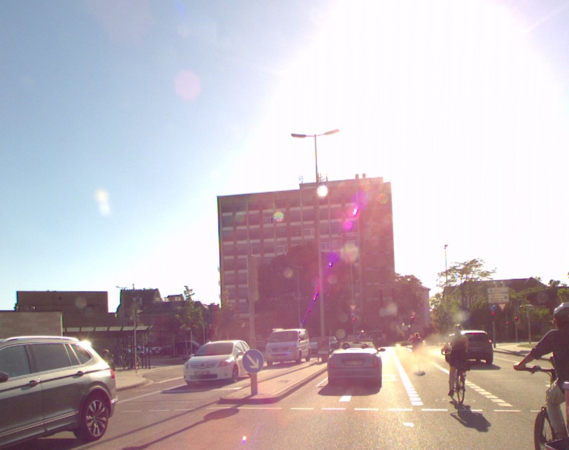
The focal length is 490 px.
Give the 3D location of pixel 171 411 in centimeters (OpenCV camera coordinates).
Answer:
(-246, 394, 1007)

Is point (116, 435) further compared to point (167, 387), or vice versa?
point (167, 387)

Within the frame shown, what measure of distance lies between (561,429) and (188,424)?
607 centimetres

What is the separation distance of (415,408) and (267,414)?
3.07 metres

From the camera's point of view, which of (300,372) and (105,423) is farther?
(300,372)

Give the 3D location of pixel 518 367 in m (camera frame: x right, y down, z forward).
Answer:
(2.39, 1.42, 4.79)

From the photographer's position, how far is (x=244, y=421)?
27.8 ft

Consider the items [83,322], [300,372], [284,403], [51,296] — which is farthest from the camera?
[51,296]

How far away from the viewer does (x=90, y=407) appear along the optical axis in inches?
288

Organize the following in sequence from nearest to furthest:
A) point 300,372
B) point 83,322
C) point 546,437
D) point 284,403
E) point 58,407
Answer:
1. point 546,437
2. point 58,407
3. point 284,403
4. point 300,372
5. point 83,322

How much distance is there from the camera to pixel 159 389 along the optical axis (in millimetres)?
15684

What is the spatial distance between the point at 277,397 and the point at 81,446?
5.15 meters

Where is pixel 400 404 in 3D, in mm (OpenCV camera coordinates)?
(2508, 3809, 10084)

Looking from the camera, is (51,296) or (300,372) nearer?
(300,372)

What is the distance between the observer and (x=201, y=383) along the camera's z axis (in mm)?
17024

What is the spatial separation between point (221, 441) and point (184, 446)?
0.59m

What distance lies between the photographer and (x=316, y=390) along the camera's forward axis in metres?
13.1

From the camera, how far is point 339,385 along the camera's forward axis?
46.7 feet

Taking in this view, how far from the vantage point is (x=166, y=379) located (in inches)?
782

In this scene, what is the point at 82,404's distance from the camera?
712 centimetres

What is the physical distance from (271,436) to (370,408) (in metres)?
3.25

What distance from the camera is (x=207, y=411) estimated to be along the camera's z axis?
31.7 ft

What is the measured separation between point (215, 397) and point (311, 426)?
5.27m
